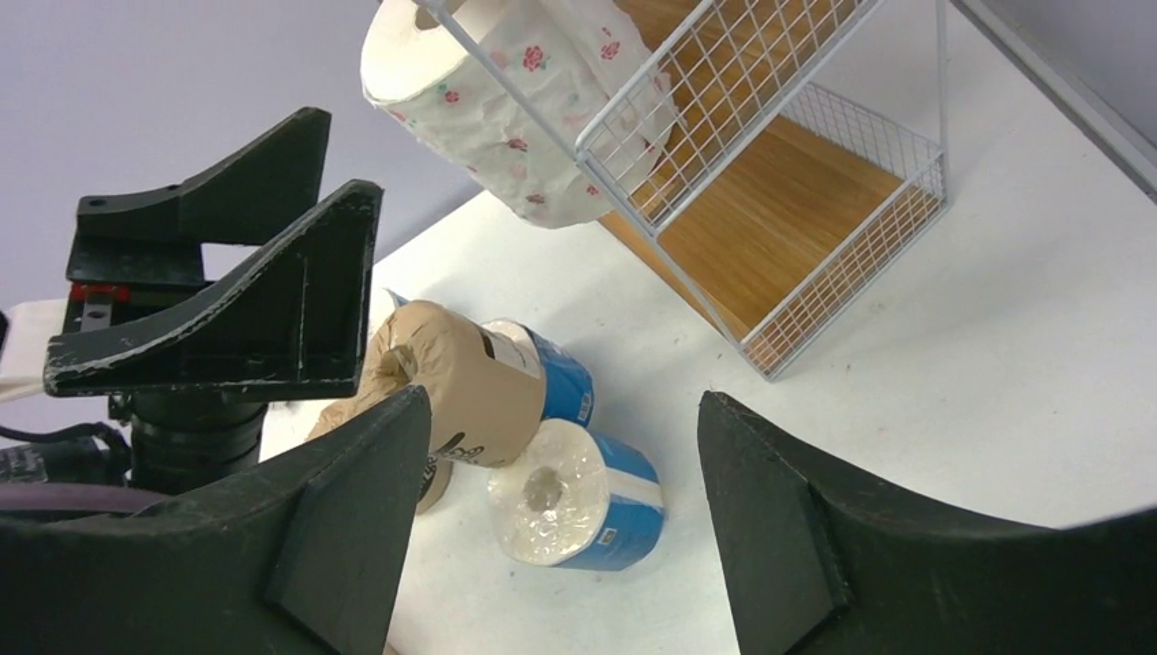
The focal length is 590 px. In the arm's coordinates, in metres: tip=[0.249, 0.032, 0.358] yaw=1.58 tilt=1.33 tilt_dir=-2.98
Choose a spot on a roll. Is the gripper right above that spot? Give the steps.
Roll: at (576, 498)
Spot straight below the gripper: (835, 520)
Error right in the image ≈ -0.157 m
Error up in the image ≈ 0.015 m
Image right, in the arm's axes = (cos(yaw), sin(yaw)) = (cos(1.58), sin(1.58)) = (-0.009, 1.000)
Image up, in the arm's axes = (-sin(yaw), cos(yaw)) = (-1.000, -0.009)
Move = error right × image right + error up × image up = -0.157 × (-0.009, 1.000) + 0.015 × (-1.000, -0.009) = (-0.014, -0.157) m
New position = tip + move = (0.249, 0.032) + (-0.014, -0.157) = (0.235, -0.125) m
Distance to move = √((-0.014)² + (-0.157)²) = 0.158 m
Lined up (within 0.02 m)? 0.158 ≥ 0.02, so no
